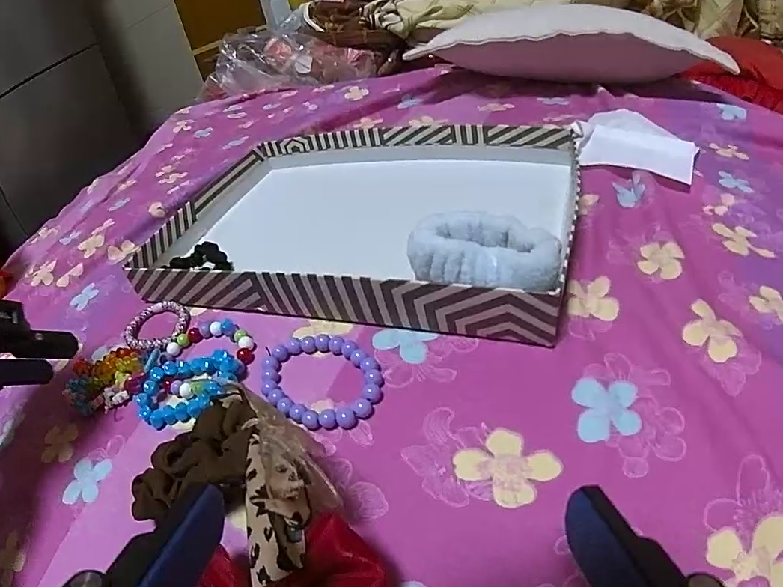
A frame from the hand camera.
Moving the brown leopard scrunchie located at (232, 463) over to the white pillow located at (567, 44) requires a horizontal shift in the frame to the right.
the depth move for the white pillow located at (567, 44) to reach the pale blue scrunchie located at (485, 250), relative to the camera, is closer
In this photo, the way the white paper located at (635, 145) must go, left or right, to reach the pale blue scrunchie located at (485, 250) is left.
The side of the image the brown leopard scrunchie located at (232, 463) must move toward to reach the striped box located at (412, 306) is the right.
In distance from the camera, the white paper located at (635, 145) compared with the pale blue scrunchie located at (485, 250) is farther.
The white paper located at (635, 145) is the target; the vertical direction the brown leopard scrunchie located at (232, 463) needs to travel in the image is up.
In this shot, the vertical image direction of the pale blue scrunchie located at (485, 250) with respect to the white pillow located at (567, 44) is down.
